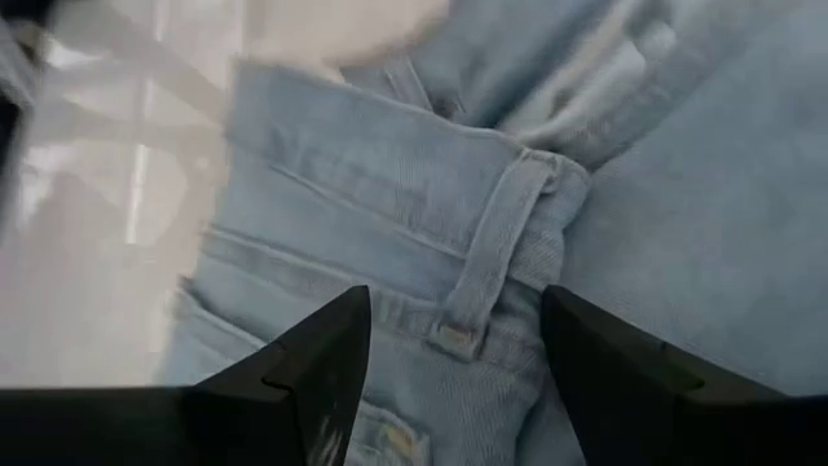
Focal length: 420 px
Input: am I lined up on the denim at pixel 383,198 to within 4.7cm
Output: yes
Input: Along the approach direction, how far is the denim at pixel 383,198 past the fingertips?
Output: 3.4cm
